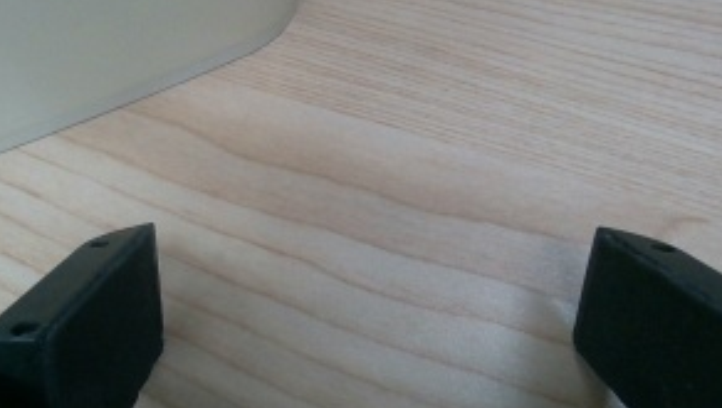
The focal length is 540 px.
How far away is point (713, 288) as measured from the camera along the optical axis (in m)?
0.072

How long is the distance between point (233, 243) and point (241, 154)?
23 mm

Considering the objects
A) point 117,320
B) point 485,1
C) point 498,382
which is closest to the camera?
point 117,320

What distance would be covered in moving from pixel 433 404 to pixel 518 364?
1.8cm

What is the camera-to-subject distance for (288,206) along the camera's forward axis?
0.116 m

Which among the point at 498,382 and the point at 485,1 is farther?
the point at 485,1

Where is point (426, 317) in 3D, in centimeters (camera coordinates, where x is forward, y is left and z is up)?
(10.5, -1.3, -2.2)

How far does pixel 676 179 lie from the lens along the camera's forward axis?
0.125 metres

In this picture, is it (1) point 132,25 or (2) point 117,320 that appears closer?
(2) point 117,320

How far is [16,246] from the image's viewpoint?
0.352 ft

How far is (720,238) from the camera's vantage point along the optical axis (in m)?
0.118

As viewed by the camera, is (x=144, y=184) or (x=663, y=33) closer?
(x=144, y=184)

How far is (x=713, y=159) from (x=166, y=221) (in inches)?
4.83

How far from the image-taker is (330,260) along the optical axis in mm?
110

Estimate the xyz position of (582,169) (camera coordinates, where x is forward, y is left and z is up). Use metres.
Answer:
(0.125, -0.049, 0.008)

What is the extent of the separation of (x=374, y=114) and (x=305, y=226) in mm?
34

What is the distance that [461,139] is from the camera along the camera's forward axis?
0.128 metres

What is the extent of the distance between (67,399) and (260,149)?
0.074 metres

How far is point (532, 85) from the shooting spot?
137 mm

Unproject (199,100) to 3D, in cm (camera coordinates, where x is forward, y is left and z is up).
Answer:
(13.0, 4.0, 2.5)

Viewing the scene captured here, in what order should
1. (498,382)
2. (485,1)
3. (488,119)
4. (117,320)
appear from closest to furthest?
1. (117,320)
2. (498,382)
3. (488,119)
4. (485,1)

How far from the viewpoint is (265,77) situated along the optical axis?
13.5cm

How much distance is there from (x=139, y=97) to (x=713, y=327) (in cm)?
12.1
